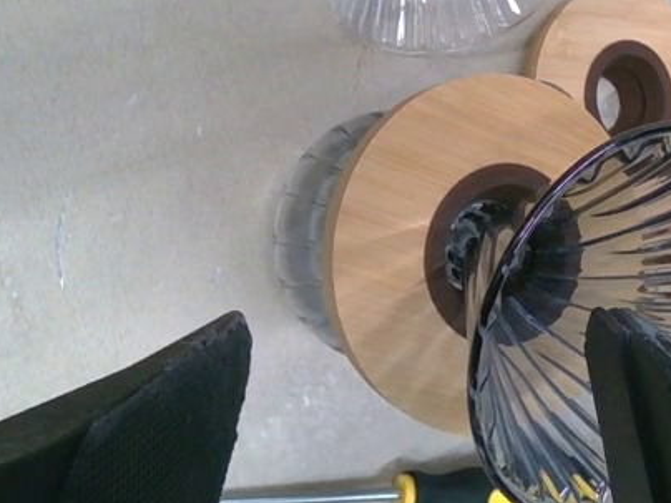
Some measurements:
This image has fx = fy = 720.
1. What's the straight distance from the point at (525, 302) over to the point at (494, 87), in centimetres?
7.3 centimetres
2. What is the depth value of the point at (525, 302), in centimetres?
23.4 centimetres
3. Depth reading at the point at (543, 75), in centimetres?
32.8 centimetres
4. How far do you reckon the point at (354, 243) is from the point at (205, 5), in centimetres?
14.1 centimetres
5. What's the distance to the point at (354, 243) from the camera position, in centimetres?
21.5 centimetres
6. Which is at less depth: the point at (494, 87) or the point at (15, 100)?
The point at (494, 87)
